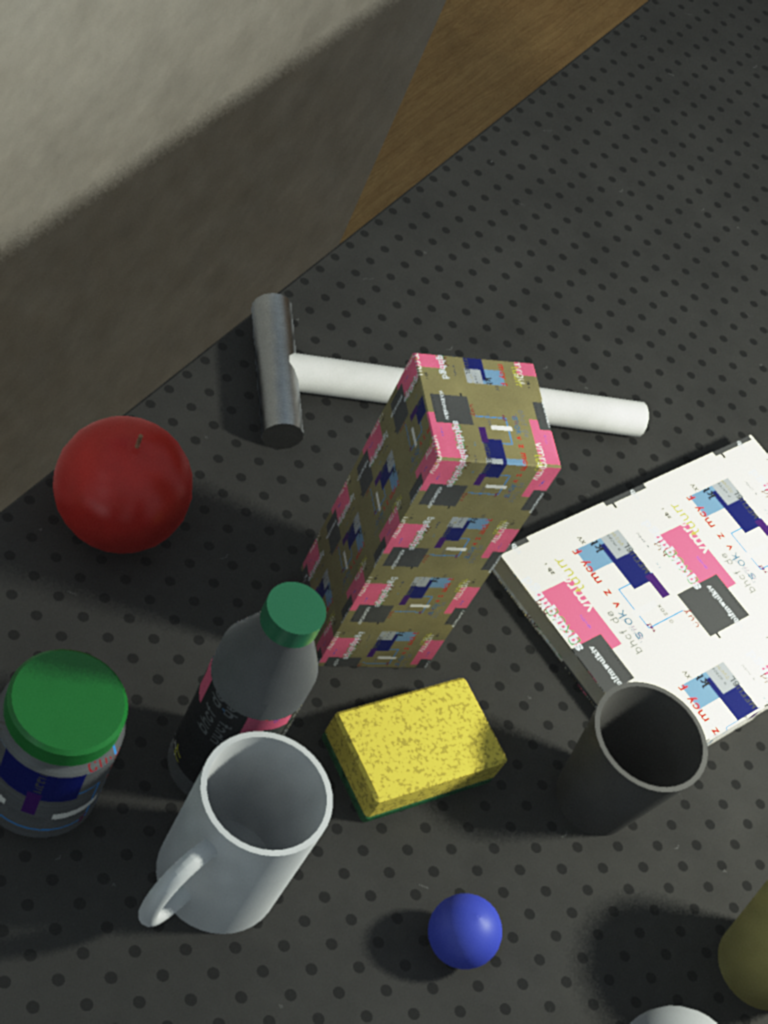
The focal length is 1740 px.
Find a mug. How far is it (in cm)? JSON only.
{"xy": [257, 811], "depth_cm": 92.9}
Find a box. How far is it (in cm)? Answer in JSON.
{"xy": [429, 509], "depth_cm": 90.5}
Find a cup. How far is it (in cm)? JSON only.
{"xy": [640, 748], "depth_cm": 102.5}
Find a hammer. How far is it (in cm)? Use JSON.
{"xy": [378, 383], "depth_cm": 114.2}
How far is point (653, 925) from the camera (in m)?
0.998
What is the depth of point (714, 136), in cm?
146.6
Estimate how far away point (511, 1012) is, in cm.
93.7
